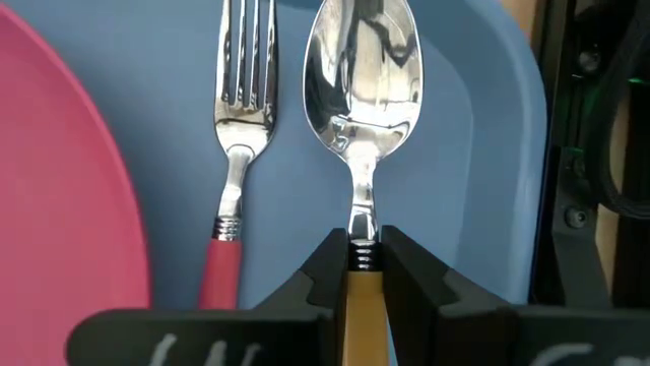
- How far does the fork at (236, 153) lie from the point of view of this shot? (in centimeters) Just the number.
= 13.2
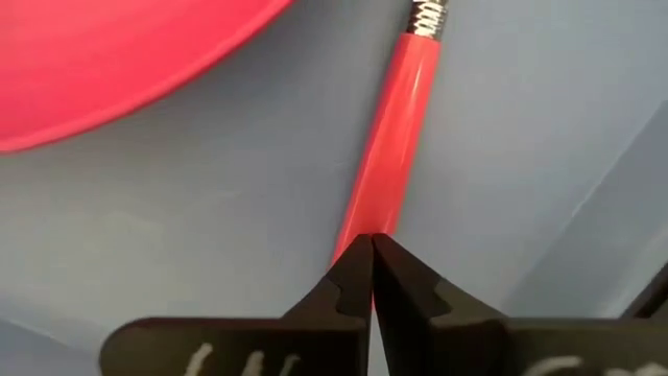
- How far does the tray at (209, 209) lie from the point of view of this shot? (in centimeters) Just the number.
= 10.4
